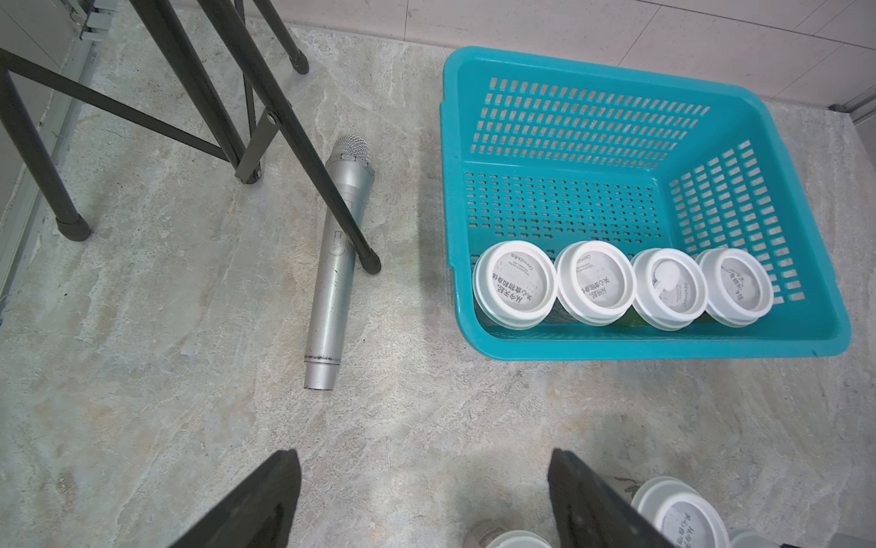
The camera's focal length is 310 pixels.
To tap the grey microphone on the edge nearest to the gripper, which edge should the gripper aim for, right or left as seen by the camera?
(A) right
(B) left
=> A
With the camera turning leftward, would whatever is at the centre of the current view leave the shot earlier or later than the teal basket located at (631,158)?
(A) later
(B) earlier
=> A
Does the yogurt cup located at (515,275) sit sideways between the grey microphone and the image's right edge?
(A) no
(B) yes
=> B
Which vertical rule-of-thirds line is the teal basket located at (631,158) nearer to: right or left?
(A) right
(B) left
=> A
